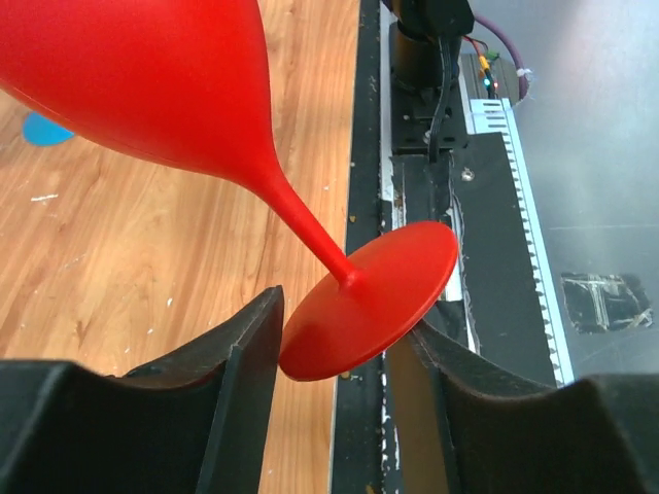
1. distance from point (77, 41) to point (510, 201), in mm? Digits only.
327
2. What distance separates point (247, 106) from the camera, in mm? Digits only.
108
3. Give the 3D distance separating point (11, 397) and point (485, 346). I need it in mm. Digits only.
288
4. Which is closest to the camera between point (11, 397) and point (77, 41)?
point (11, 397)
5. Compare the depth of point (485, 346) and point (625, 184). Which is farther?
point (625, 184)
6. Where along the depth axis is point (219, 290), counting from the camera, in mm? Digits only.
321
